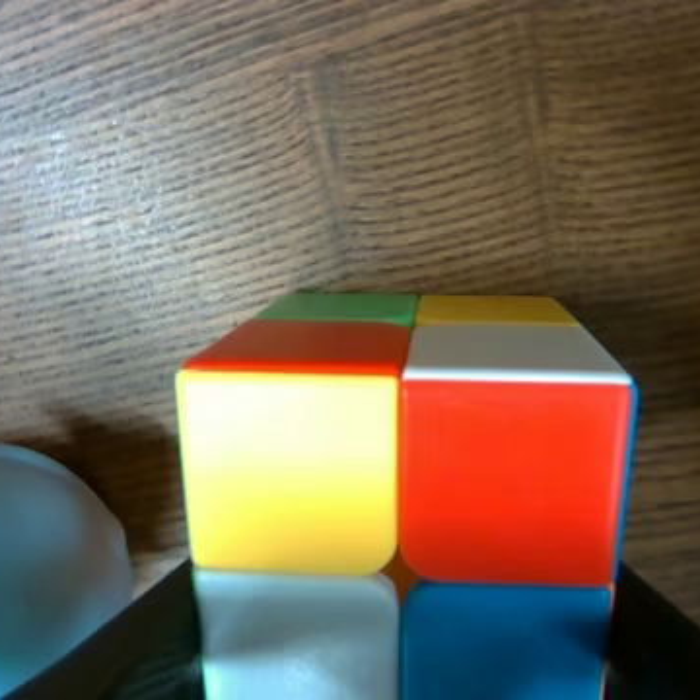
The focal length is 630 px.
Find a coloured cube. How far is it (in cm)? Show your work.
Location: (288, 389)
Endpoints: (181, 442), (395, 450)
Apparent size = √((395 - 181)² + (450 - 442)²) = 214 px
Actual size ≈ 2.4 cm
Distance from the camera = focal length × actual size / apparent size = 630 × 2.4 / 214 = 7.1 cm
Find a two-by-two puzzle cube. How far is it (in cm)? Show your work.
Location: (405, 420)
Endpoints: (185, 496), (625, 496)
Apparent size = 625 - 185 = 440 px
Actual size ≈ 5.0 cm
Distance from the camera = focal length × actual size / apparent size = 630 × 5.0 / 440 = 7.2 cm
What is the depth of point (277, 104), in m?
0.11
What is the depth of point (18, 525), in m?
0.10
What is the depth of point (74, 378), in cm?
12.4
